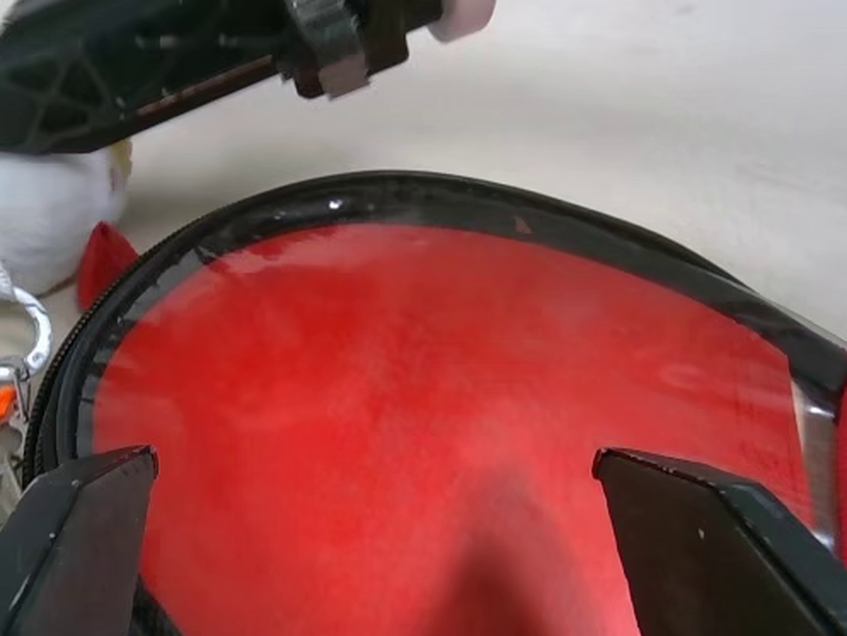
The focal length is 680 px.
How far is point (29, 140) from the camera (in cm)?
14.4
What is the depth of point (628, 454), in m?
0.099
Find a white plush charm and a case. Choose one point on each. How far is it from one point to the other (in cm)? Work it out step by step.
White plush charm: at (16, 213), depth ≈ 15.3 cm
Case: at (460, 461), depth ≈ 13.2 cm
Difference across the image ≈ 11.2 cm
Depth difference = 15.3 - 13.2 = 2.1 cm
Total distance = √(difference across the image² + depth difference²) = √(11.2² + 2.1²) = 11.4 cm
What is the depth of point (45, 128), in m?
0.143
